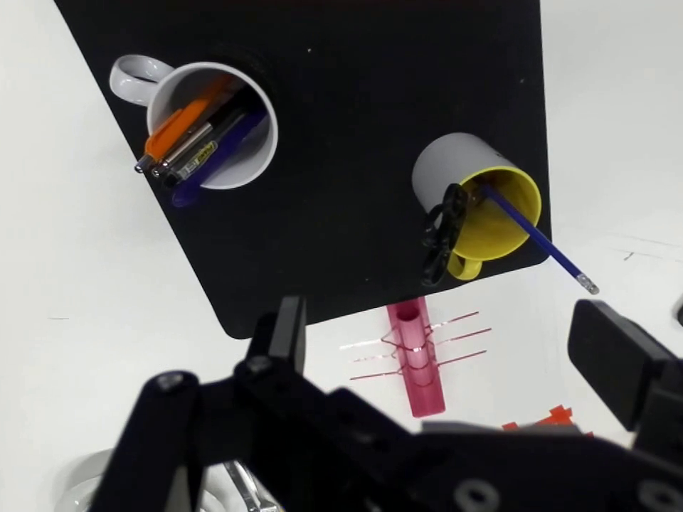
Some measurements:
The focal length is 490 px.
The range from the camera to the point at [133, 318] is 0.535 metres.
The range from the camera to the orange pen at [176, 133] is 0.340 metres.
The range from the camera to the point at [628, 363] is 0.131 metres.
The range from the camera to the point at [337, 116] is 0.434 metres.
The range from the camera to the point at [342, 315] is 0.546 metres.
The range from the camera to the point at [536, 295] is 0.549 metres.
